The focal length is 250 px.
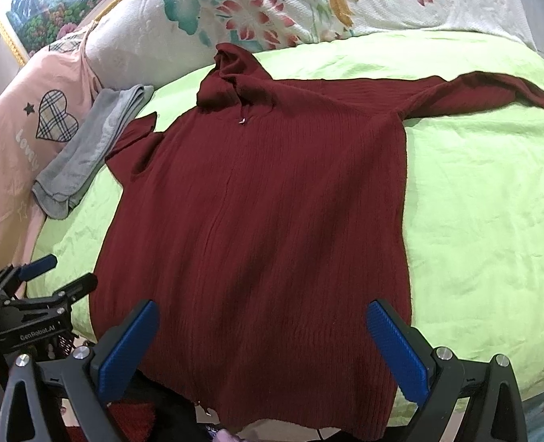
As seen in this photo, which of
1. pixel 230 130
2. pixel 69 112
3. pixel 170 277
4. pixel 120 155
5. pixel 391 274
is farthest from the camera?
pixel 69 112

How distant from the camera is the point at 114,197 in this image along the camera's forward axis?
432 millimetres

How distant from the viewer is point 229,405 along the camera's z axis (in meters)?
0.167

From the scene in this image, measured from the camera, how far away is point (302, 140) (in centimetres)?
32.2

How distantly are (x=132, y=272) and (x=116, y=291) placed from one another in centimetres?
3.7

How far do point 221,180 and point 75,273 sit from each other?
32.3cm

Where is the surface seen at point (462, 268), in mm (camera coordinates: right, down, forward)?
(146, 35, 145)

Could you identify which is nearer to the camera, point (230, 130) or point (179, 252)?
point (179, 252)

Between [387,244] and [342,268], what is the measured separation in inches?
1.57

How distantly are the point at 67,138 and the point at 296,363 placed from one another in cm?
93.6

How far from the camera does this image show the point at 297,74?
0.446m

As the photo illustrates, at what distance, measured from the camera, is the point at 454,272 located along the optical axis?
0.485 feet

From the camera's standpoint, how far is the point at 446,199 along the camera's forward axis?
0.604 feet

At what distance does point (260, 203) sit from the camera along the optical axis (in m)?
0.275

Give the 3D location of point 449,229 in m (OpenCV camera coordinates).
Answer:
(0.149, 0.005, 0.168)

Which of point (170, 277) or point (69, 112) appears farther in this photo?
point (69, 112)

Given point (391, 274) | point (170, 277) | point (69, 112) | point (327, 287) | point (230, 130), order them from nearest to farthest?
point (391, 274) → point (327, 287) → point (170, 277) → point (230, 130) → point (69, 112)

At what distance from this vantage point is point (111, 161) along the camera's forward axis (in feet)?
1.740

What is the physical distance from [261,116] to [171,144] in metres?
0.182

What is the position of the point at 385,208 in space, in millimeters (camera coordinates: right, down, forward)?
(96, -11, 193)

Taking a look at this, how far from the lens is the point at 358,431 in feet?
0.386

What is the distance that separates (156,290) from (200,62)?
0.651 m

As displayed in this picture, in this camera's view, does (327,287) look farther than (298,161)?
No
